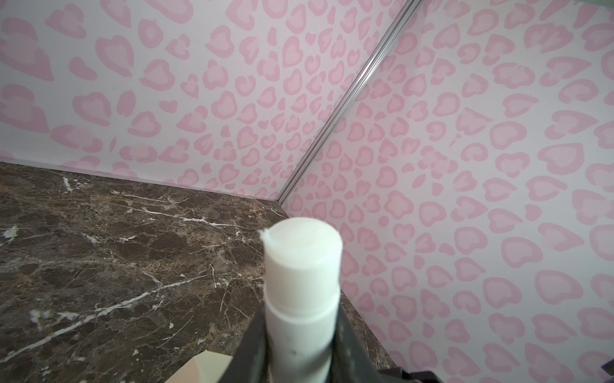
The camera's distance to the envelope @ (203, 368) comes out to 31.6cm.
The spot at (356, 95) has a depth from the camera of 82.1cm.
From the camera's viewpoint, the farther of the spot at (414, 162) and the spot at (203, 329) is the spot at (414, 162).
The spot at (334, 345) and the spot at (95, 130) differ in depth, and the closer of them is the spot at (334, 345).
Checking the spot at (121, 247) against the spot at (226, 50), the farther from the camera turns out to be the spot at (226, 50).
distance from the spot at (356, 95) to the envelope @ (203, 368) is roughly 85.3cm
Measured point to point, the spot at (414, 162) and the spot at (121, 247) are 77.0cm apart.
